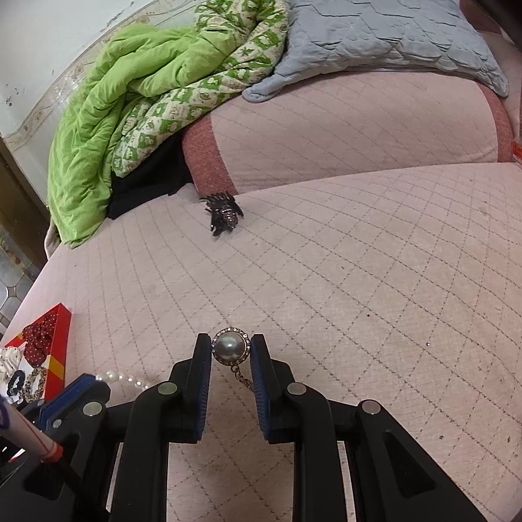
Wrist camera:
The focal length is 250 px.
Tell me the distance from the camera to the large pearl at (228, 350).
I'd say 121 millimetres.

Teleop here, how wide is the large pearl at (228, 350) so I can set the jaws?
Best guess: 15 millimetres.

